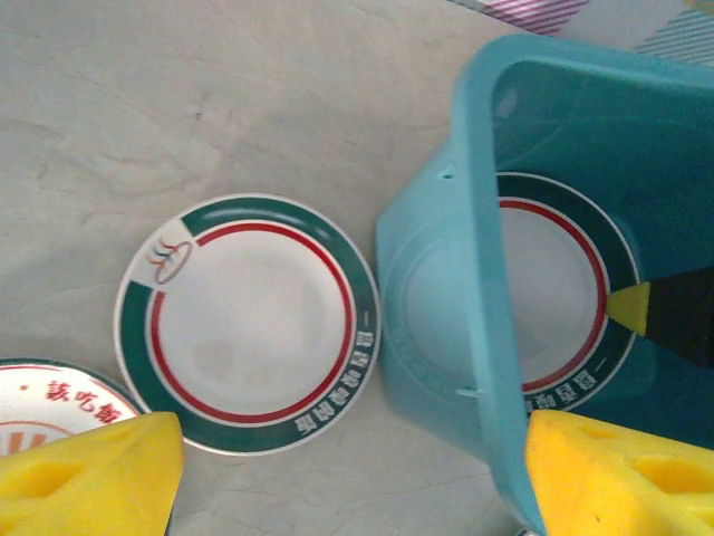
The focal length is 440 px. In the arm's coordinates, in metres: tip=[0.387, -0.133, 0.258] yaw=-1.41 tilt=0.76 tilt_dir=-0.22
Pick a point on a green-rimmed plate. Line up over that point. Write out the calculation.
Green-rimmed plate: at (247, 313)
Going straight down, the gripper lands at: (241, 393)
Offset right in the image: about 0.001 m
Offset up in the image: about 0.058 m
Image right, in the arm's axes = (cos(yaw), sin(yaw)) = (cos(-1.41), sin(-1.41)) = (0.160, -0.987)
Image up, in the arm's axes = (-sin(yaw), cos(yaw)) = (0.987, 0.160)
Move = offset right * image right + offset up * image up = 0.001 * (0.160, -0.987) + 0.058 * (0.987, 0.160) = (0.057, 0.008) m
Goal = tip + move = (0.387, -0.133) + (0.057, 0.008) = (0.444, -0.125) m
Length of the move = sqrt(0.057^2 + 0.008^2) = 0.058 m
Lined up before moving (within 0.02 m)? 0.058 >= 0.02, so no
